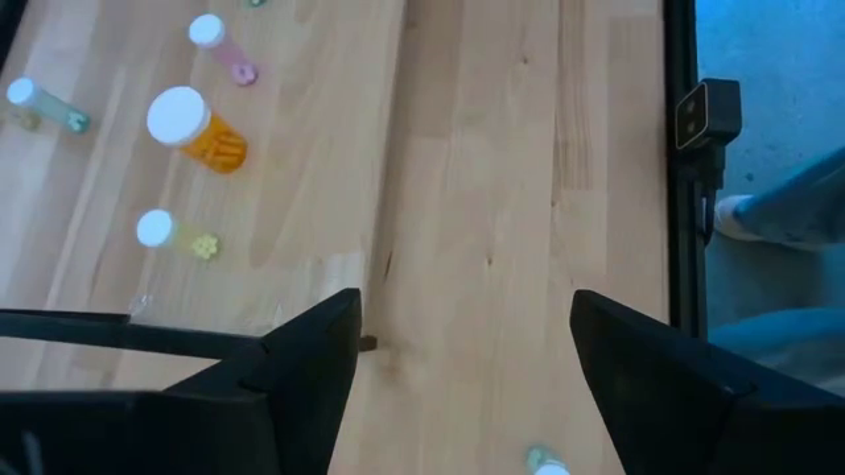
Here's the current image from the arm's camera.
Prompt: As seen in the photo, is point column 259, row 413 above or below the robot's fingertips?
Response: Point column 259, row 413 appears below the robot's fingertips in the photo.

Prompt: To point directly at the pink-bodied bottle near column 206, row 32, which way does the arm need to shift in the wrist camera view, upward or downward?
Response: Go up to aim at the pink-bodied bottle near column 206, row 32.

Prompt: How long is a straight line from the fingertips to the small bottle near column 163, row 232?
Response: About 10.6 in from the small bottle near column 163, row 232.

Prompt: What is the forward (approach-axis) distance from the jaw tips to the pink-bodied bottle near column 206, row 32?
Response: Approximately 10.6 in.

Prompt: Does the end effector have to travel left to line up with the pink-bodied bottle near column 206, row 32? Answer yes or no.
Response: yes

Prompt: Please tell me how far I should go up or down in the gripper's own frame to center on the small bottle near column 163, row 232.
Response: For the arm to point straight at the small bottle near column 163, row 232, its up/down shift in the gripper's own frame is 1.5 in down.

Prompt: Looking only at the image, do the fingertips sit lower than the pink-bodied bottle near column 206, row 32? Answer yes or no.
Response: Yes.

